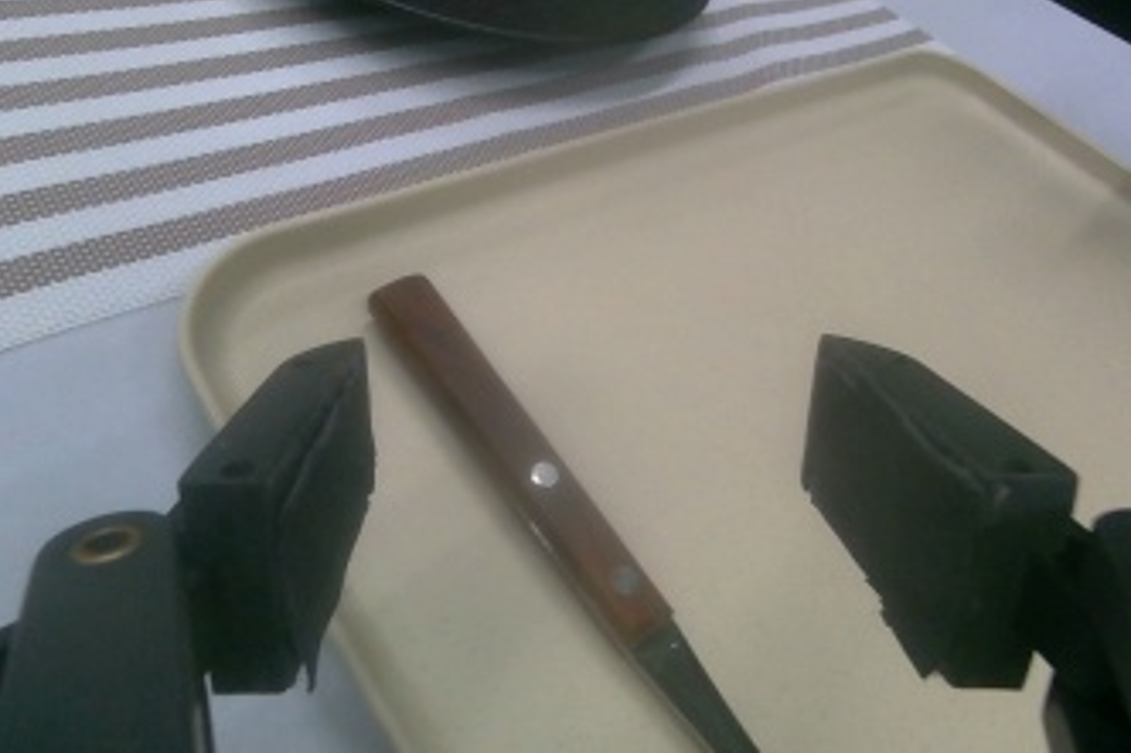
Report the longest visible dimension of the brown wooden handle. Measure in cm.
9.7 centimeters
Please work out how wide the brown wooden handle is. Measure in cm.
1.3 centimeters
